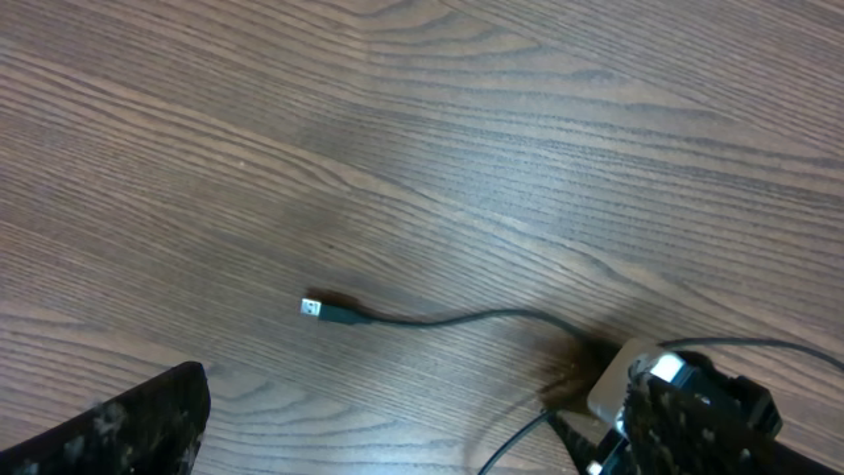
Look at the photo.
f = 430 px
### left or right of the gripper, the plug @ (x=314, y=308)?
left

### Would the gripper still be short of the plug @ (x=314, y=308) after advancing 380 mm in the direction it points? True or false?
False.

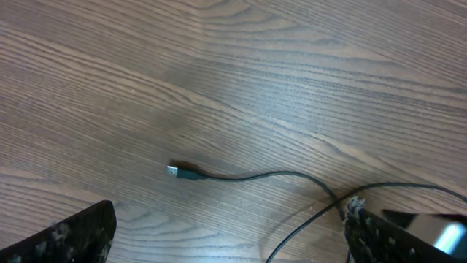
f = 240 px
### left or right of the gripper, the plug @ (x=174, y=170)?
left

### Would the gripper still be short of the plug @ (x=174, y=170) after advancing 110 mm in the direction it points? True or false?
True.

